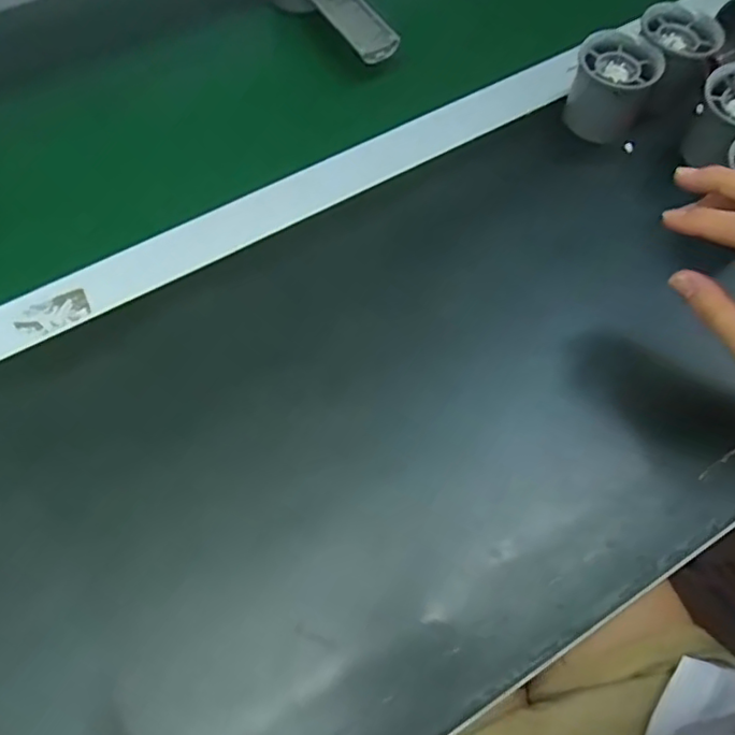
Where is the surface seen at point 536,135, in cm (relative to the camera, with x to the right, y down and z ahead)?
(12.2, -16.6, 46.4)

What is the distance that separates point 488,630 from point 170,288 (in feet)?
0.911

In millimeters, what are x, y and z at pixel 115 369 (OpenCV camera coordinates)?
(-156, 1, 400)

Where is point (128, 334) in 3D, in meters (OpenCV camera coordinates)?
(-0.150, -0.021, 0.405)

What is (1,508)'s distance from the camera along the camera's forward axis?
1.183ft

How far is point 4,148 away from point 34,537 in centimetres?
50.8

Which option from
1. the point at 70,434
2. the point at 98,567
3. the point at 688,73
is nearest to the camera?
the point at 98,567

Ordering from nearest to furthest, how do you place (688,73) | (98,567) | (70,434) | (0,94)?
(98,567)
(70,434)
(688,73)
(0,94)

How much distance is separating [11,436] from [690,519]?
38.4cm

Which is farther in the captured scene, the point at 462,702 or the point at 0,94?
the point at 0,94

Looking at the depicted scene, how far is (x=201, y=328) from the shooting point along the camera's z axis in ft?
1.369

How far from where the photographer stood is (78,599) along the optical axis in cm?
34.1

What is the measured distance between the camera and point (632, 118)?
0.442m

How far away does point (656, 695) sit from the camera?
430 millimetres

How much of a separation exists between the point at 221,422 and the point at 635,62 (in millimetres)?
368

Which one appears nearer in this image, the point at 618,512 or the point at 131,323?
the point at 618,512

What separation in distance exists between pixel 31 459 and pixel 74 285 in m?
0.114

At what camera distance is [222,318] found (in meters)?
0.422

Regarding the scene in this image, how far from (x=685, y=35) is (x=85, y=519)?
1.659ft

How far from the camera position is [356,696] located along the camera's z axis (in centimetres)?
30.7

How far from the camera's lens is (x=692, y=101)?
0.432 m

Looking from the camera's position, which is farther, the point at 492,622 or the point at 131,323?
the point at 131,323

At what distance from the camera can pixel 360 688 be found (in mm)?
308
